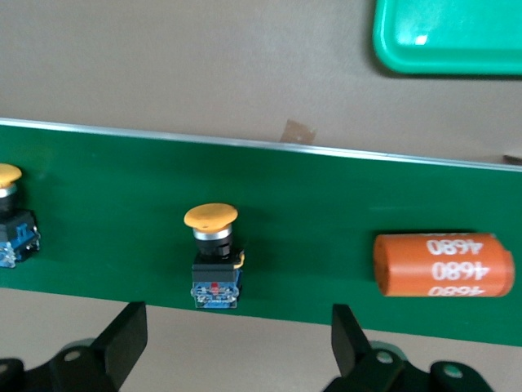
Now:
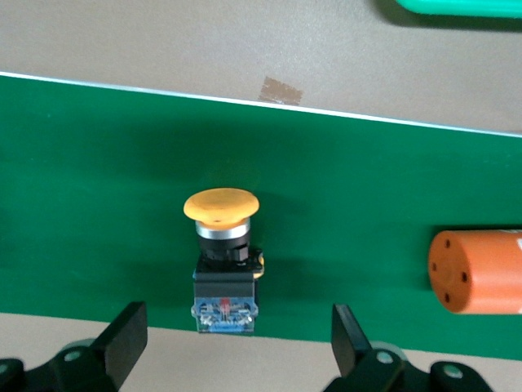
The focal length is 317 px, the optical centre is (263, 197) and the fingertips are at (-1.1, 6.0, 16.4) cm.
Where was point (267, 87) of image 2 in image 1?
[289, 127]
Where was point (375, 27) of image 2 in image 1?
[372, 80]
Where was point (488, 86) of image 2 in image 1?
[467, 121]
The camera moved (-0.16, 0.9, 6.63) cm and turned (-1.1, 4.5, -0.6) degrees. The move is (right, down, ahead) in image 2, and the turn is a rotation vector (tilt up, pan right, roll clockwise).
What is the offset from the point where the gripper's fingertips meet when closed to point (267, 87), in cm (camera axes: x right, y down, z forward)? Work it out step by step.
Match in image 1: (289, 127)
Lens distortion: small
Without the rotation = (289, 127) rotated by (1.1, -4.5, 0.6) degrees = (265, 121)
Parallax in y = 121 − 87 = 34 px
Pixels from centre = 121 − 197 = -76 px
Depth = (focal length × move down − pixels from centre × move ahead) ÷ parallax = (317 × 0.9 − (-76) × 6.63) ÷ 34 = (285.3 − (-503.88)) ÷ 34 = 789.18 ÷ 34 = 23.2 cm
Right of the camera = (x − centre x) × depth ÷ focal length = (267 − 263) × 23.2 ÷ 317 = 0.3 cm
Down from the camera = (y − centre y) × depth ÷ focal length = (87 − 197) × 23.2 ÷ 317 = -8.1 cm
Offset = (right, down, depth) − fingertips = (0.3, -8.1, 23.2) − (-1.1, 6.0, 16.4) = (1.4, -14.1, 6.8) cm
Would the fingertips close on that exact spot? no
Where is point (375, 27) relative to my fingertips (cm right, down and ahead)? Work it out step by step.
Match in image 1: (372, 80)
Lens distortion: small
Without the rotation = (372, 80) rotated by (1.1, -4.5, 0.6) degrees = (347, 77)
Parallax in y = 77 − 27 = 50 px
Pixels from centre = 77 − 197 = -120 px
Depth = (focal length × move down − pixels from centre × move ahead) ÷ parallax = (317 × 0.9 − (-120) × 6.63) ÷ 50 = (285.3 − (-795.6)) ÷ 50 = 1080.9 ÷ 50 = 21.6 cm
Right of the camera ≈ 7.8 cm
Down from the camera ≈ -11.7 cm
Offset = (right, down, depth) − fingertips = (7.8, -11.7, 21.6) − (-1.1, 6.0, 16.4) = (8.9, -17.7, 5.2) cm
Would the fingertips close on that exact spot? no
